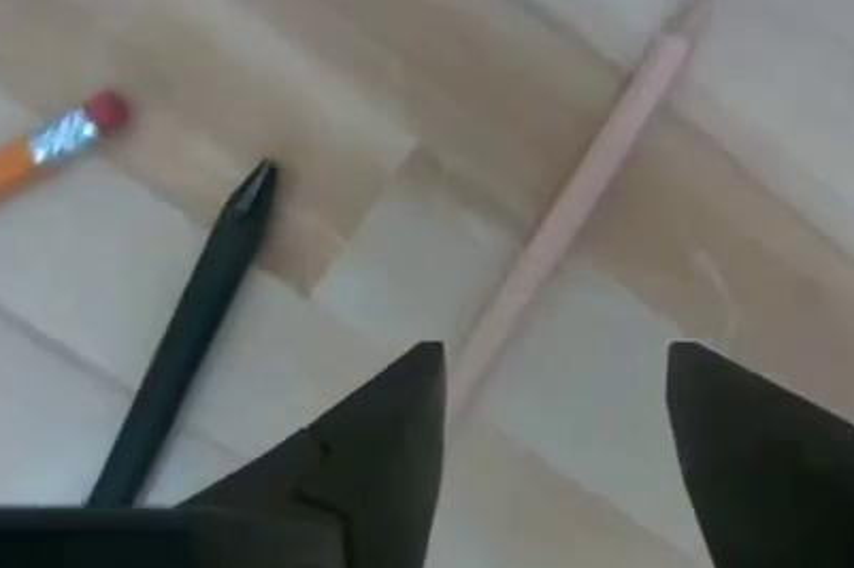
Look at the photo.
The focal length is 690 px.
Input: If someone blew on the pale pencil at x=667, y=54 from the side facing the middle of the photo, which way would it drift in the image, left or right?
Output: right
Input: Passing an item from the spot of the black pen at x=241, y=224 to the spot of the pale pencil at x=667, y=54, which image direction does it move: left or right?
Output: right
Input: If a hook dragged the orange pencil at x=24, y=160 horizontally until it reached the nearer side edge of the picture, would it move left or right?
Output: left
Input: Suppose the image is a map with north at the bottom. Is the pale pencil at x=667, y=54 north of the black pen at x=241, y=224?
Output: no
Input: Was the camera aimed too far left to have the orange pencil at x=24, y=160 centred?
Output: no
